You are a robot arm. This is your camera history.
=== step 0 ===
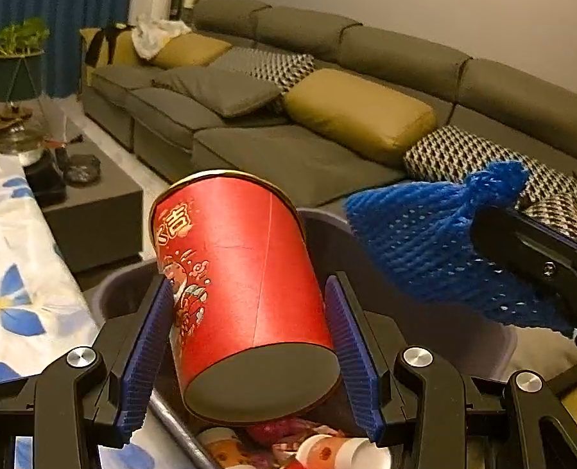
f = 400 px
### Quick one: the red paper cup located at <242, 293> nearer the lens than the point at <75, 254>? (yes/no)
Yes.

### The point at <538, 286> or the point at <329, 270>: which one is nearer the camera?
The point at <538, 286>, by the look of it.

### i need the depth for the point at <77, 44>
100.8 inches from the camera.

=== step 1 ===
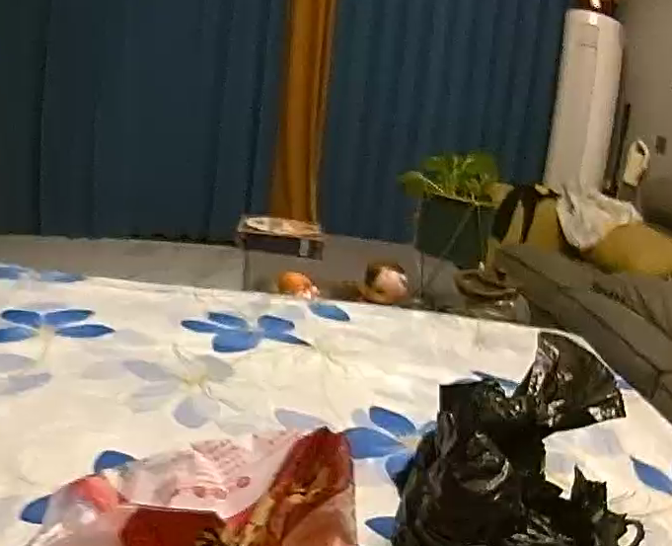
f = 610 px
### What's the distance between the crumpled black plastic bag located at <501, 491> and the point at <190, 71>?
Roughly 122.2 inches.

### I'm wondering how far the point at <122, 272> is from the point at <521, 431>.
The distance is about 101.0 inches.

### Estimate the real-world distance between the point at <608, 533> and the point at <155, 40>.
roughly 124.6 inches

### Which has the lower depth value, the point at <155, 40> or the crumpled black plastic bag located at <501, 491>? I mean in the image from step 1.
Going with the crumpled black plastic bag located at <501, 491>.

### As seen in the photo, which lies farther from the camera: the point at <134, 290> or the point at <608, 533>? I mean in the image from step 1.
It's the point at <134, 290>.

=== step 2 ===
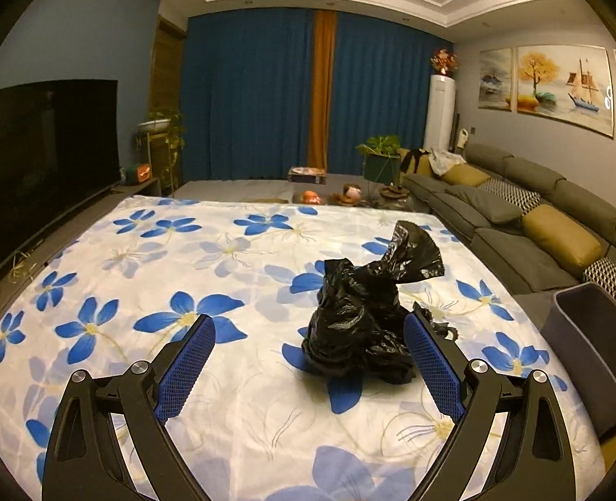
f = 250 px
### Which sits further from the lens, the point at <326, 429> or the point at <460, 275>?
The point at <460, 275> lies farther out.

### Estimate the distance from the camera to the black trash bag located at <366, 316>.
It's about 6.3 inches away.

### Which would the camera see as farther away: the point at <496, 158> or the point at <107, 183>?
It would be the point at <496, 158>.

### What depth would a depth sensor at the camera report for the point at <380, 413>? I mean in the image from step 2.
Roughly 5.9 inches from the viewpoint.

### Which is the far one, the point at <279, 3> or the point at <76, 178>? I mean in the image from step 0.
The point at <279, 3> is further.

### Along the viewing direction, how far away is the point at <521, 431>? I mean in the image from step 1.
The point at <521, 431> sits about 10.9 inches away.

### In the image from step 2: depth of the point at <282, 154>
116.7 inches or so.

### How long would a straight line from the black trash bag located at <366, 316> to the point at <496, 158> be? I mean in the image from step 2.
Best guess: 100.6 inches.

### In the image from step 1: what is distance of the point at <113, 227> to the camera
The camera is 123.5 inches from the point at <113, 227>.

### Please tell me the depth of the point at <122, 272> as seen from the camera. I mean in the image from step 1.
Looks like 102.9 inches.

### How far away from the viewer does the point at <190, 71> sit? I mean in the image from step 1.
About 117.8 inches.

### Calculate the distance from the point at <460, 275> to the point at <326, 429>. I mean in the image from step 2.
~11.4 inches

